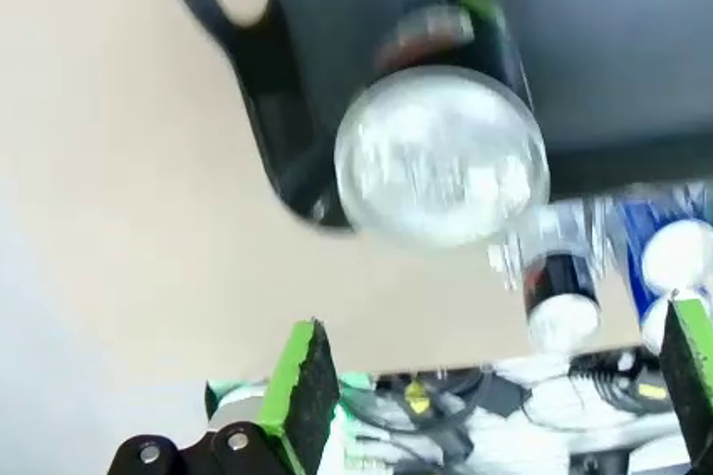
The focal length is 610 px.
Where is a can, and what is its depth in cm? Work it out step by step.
Pixel: (557, 284)
Opposite edges: (555, 253), (568, 352)
Span in pixels = sqrt((568 - 555)**2 + (352 - 253)**2) = 100 px
True span ~ 7.0 cm
Distance from the camera = focal length * true span / span in pixels = 610 * 7.0 / 100 = 42.7 cm
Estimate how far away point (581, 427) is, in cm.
82.5
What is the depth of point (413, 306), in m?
0.551
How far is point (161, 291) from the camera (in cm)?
55.7
